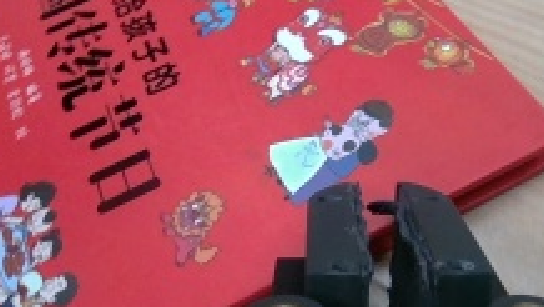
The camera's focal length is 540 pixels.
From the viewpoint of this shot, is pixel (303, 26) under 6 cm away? no
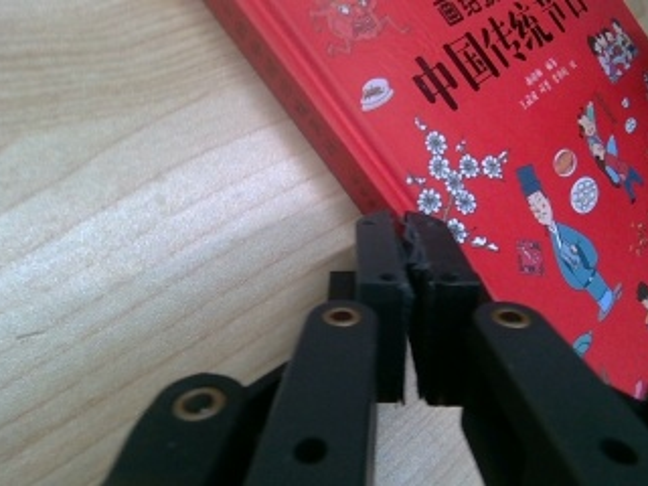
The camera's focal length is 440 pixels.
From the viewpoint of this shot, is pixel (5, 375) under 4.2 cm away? no
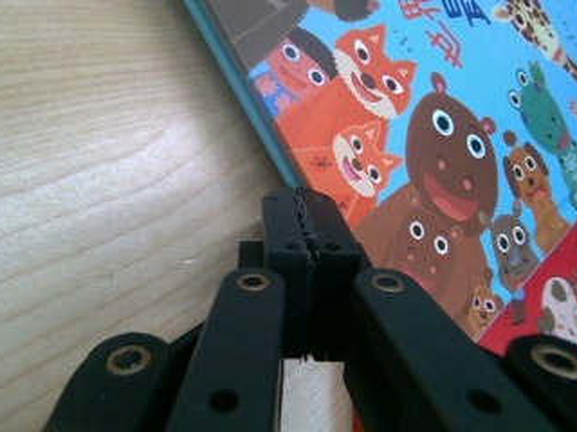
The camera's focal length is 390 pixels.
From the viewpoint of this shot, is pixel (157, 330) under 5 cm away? no
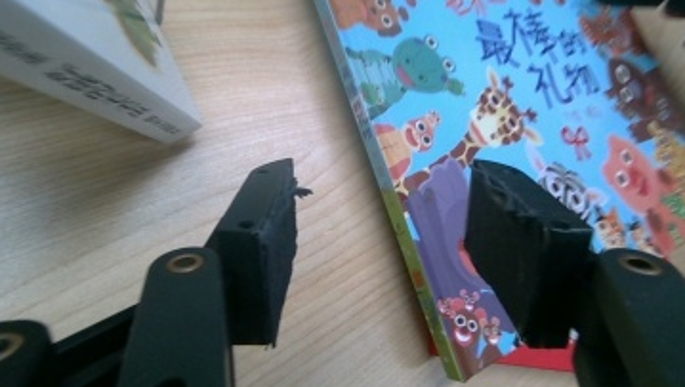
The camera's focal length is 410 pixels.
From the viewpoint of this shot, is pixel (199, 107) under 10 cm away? no
